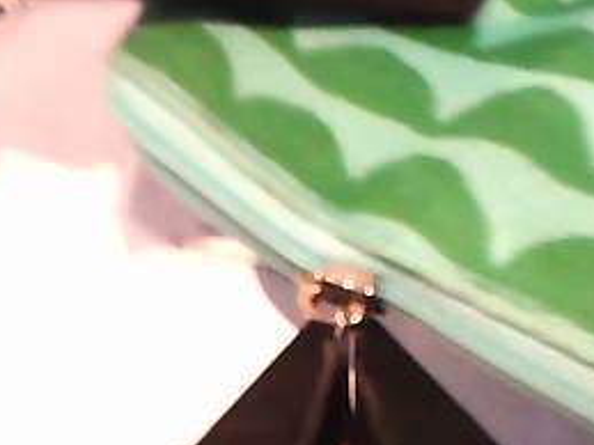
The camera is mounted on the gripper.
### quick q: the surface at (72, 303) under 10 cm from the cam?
No.

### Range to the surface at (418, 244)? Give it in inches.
Roughly 4.9 in.

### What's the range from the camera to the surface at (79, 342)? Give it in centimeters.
Roughly 21.9 cm.

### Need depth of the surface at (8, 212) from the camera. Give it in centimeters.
Roughly 24.4 cm.

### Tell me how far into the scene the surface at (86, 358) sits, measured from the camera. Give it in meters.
Roughly 0.217 m.

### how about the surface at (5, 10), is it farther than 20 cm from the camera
Yes.

